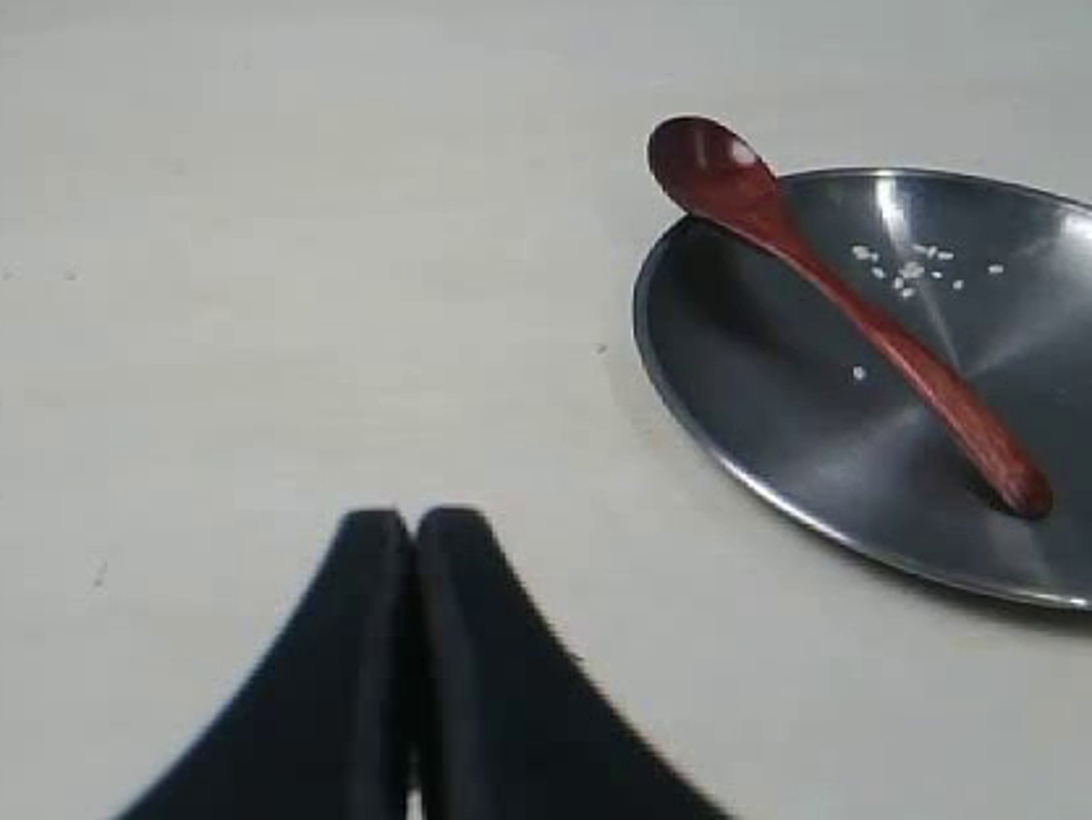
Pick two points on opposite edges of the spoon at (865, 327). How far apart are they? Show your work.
Actual size ~ 17.6 cm
Edge pixels: (661, 123), (1047, 509)
Size in pixels = sqrt((1047 - 661)**2 + (509 - 123)**2) = 546 px
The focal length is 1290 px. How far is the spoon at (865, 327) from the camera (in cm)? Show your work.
Depth = focal length * actual size / size in pixels = 1290 * 17.6 / 546 = 41.6 cm
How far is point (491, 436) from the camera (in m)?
0.38
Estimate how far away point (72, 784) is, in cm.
28.3
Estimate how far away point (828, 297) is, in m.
0.40
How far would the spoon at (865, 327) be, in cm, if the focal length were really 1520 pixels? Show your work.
Depth = focal length * actual size / size in pixels = 1520 * 17.6 / 546 = 49.0 cm
